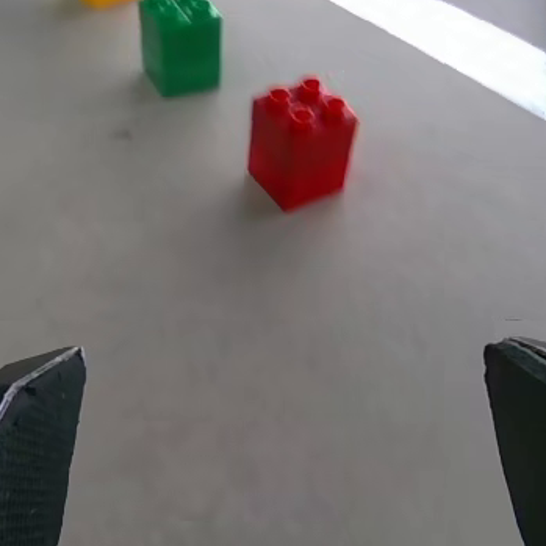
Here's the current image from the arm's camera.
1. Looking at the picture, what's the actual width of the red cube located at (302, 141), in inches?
My estimate is 1.6in.
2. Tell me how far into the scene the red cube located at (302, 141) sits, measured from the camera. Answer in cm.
Roughly 22.8cm.
